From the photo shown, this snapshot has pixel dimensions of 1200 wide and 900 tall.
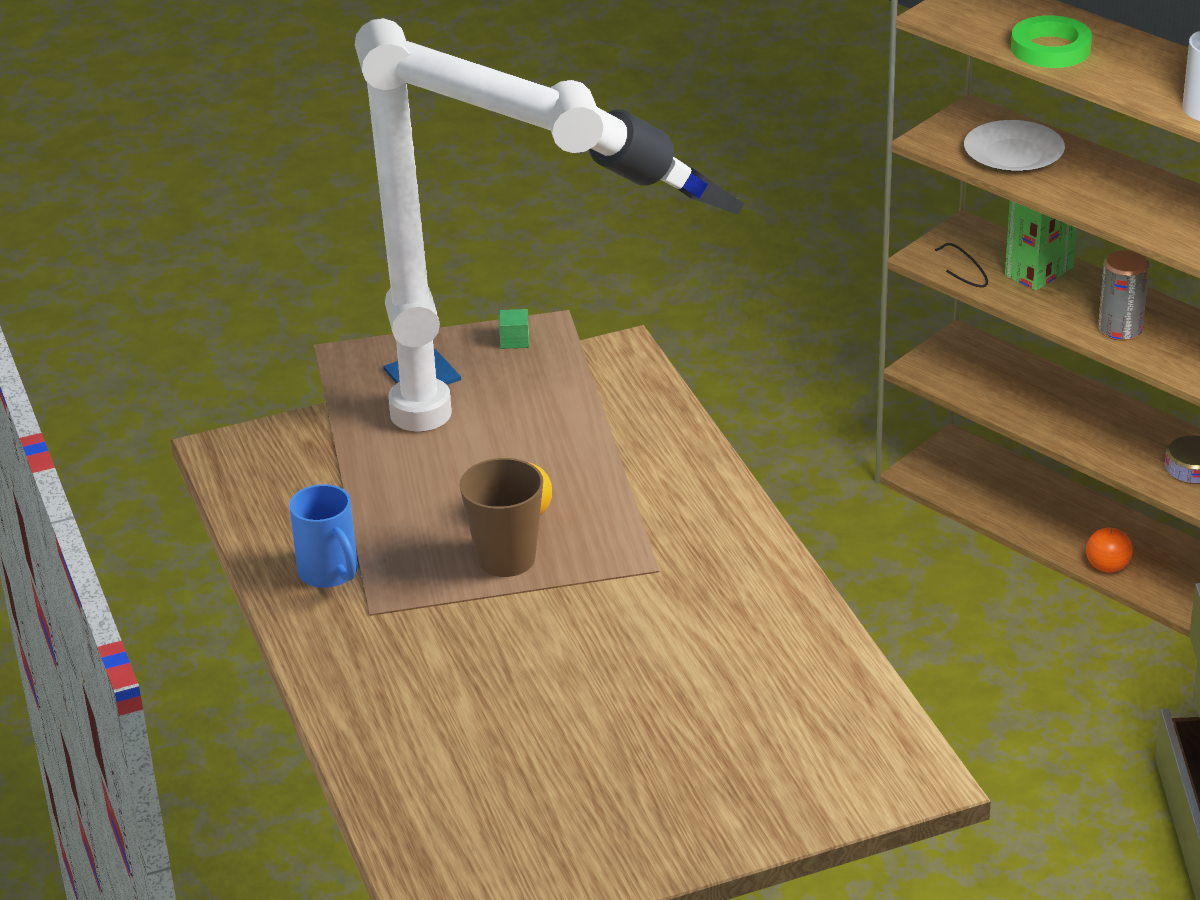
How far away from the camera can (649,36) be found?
587.7cm

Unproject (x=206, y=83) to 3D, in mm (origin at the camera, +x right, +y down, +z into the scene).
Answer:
(-817, -761, 5774)

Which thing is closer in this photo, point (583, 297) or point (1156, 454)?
point (1156, 454)

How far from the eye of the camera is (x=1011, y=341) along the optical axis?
4919mm

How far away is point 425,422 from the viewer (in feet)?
10.473

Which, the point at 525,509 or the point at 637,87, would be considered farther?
the point at 637,87

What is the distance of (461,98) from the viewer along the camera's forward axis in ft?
9.590

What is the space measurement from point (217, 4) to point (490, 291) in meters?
1.332

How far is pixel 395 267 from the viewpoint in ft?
10.128

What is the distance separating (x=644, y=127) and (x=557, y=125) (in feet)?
0.415

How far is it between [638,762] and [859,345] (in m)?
2.271

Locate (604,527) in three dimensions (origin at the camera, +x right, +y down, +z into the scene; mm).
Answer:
(5, 85, 3050)

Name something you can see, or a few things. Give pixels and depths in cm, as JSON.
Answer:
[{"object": "cup", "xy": [503, 513], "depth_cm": 291.9}, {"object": "mug", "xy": [323, 535], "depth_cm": 294.3}]

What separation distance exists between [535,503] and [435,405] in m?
0.300

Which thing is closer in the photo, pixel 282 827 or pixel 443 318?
pixel 282 827

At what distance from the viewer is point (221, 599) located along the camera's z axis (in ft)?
14.467

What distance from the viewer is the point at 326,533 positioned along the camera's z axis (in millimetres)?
2942

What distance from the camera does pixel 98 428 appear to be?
479.5 centimetres
